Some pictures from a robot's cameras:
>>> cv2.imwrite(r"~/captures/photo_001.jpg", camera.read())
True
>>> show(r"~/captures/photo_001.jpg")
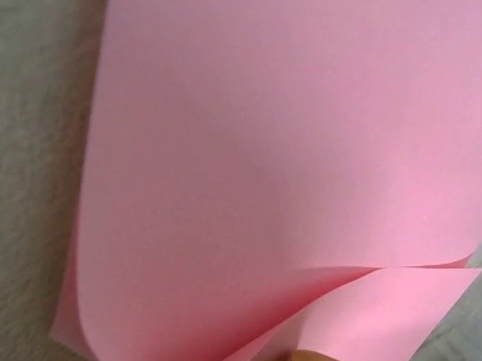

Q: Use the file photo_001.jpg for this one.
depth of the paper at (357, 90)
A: Looking through the camera, the paper at (357, 90) is about 6.6 cm away.
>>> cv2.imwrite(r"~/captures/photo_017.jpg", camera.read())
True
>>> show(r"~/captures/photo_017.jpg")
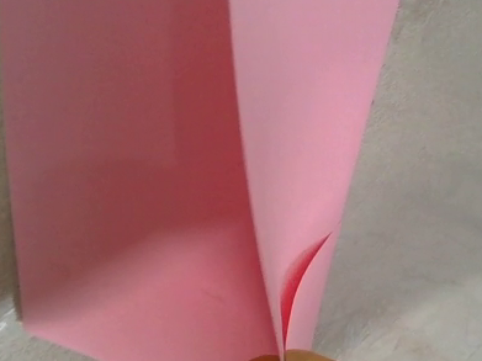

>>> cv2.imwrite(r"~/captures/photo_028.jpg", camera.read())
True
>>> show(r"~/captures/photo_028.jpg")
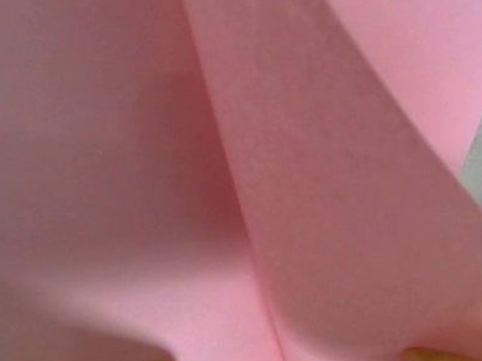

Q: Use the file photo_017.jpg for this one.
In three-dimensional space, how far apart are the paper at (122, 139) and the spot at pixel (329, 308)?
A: Straight-line distance, the paper at (122, 139) to the spot at pixel (329, 308): 11.5 cm.
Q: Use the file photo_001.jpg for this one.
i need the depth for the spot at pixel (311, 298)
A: The z-distance from the camera to the spot at pixel (311, 298) is 8.5 cm.
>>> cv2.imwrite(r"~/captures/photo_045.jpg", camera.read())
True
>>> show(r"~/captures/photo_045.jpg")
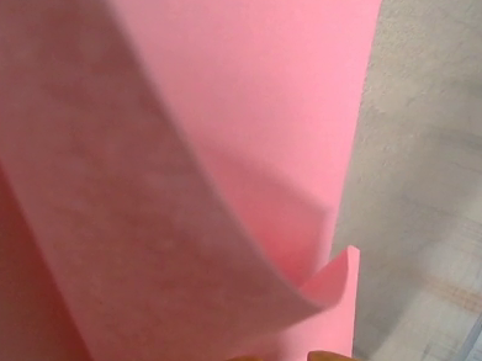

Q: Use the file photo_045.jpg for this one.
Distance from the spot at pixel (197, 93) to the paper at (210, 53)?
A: The straight-line distance between the paper at (210, 53) and the spot at pixel (197, 93) is 0.6 cm.
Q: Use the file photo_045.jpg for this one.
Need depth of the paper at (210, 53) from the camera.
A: Measured from the camera, the paper at (210, 53) is 6.7 cm away.
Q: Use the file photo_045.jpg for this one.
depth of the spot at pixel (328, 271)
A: The spot at pixel (328, 271) appears at a camera distance of 12.3 cm.
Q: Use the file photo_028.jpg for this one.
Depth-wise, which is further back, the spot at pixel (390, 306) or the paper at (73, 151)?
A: Depth comparison of the spot at pixel (390, 306) and the paper at (73, 151): the farther is the spot at pixel (390, 306).
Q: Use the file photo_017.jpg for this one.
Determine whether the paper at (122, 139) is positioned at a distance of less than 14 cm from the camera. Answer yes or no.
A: yes
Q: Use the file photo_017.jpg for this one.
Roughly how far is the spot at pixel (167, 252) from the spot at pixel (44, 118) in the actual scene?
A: The distance from the spot at pixel (167, 252) to the spot at pixel (44, 118) is 4.0 cm.
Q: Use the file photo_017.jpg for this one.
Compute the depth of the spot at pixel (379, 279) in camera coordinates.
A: The spot at pixel (379, 279) lies at roughly 19.4 cm from the camera.
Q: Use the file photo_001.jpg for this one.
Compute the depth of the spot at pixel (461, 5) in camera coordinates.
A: The distance from the camera to the spot at pixel (461, 5) is 7.0 cm.
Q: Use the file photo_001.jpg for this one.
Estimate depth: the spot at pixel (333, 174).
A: The spot at pixel (333, 174) has a depth from the camera of 7.2 cm.
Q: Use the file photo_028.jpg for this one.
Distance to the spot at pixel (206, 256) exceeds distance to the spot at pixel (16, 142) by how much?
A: The spot at pixel (206, 256) is more remote from the camera than the spot at pixel (16, 142) by 2.2 cm.
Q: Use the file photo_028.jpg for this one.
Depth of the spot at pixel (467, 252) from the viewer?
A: The camera depth at the spot at pixel (467, 252) is 8.2 cm.
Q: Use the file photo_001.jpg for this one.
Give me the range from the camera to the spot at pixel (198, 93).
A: Looking through the camera, the spot at pixel (198, 93) is about 5.2 cm away.
